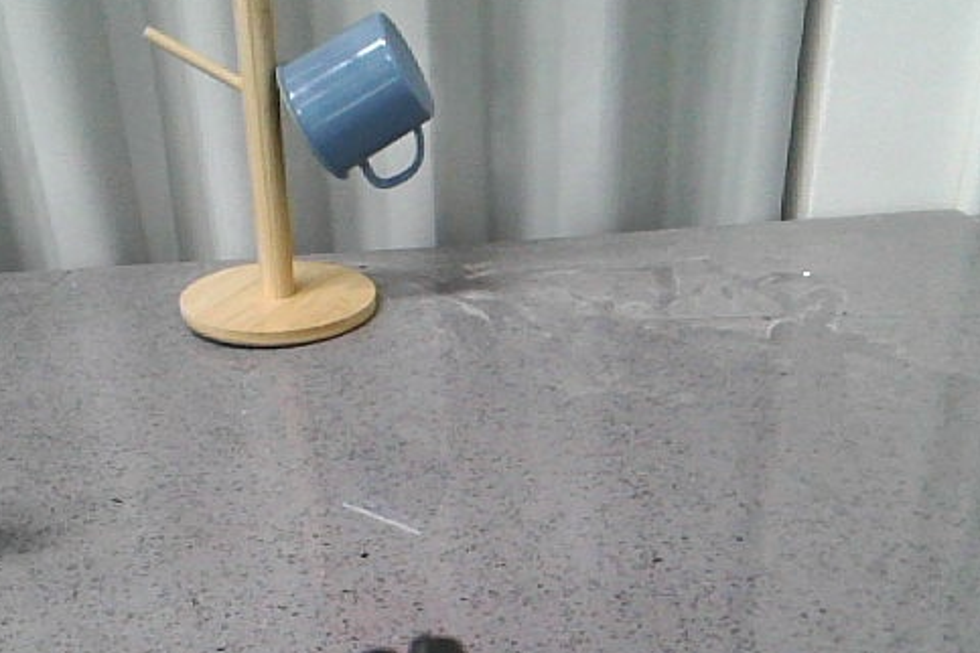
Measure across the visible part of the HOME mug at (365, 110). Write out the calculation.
Real span ≈ 7.7 cm
Endpoints: (309, 143), (423, 77)
Span in pixels = √((423 - 309)² + (143 - 77)²) = 132 px
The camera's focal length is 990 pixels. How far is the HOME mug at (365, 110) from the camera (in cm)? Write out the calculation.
Depth = focal length · real span / span in pixels = 990 · 7.7 / 132 = 57.8 cm
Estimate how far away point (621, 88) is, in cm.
73.5
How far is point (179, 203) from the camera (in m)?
0.77
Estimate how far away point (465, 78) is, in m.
0.73
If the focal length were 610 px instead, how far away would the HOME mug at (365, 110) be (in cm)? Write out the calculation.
Depth = focal length · real span / span in pixels = 610 · 7.7 / 132 = 35.6 cm
